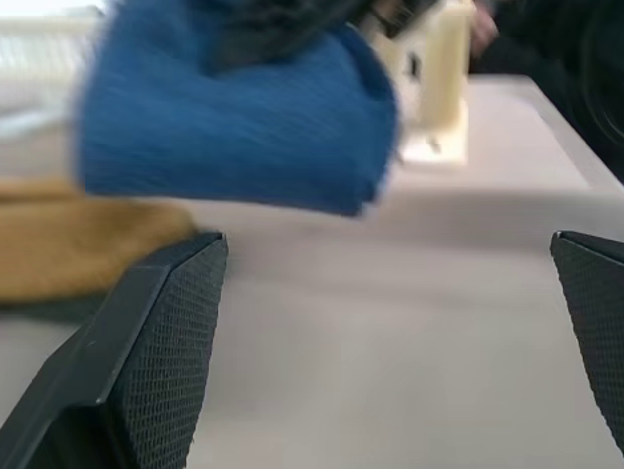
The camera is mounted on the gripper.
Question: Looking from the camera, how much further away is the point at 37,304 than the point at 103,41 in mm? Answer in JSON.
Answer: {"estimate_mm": 51}

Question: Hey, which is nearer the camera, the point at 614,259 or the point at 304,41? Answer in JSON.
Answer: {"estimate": "point at 614,259"}

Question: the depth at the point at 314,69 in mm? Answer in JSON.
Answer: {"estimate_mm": 168}

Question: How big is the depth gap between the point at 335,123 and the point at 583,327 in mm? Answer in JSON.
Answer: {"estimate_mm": 73}

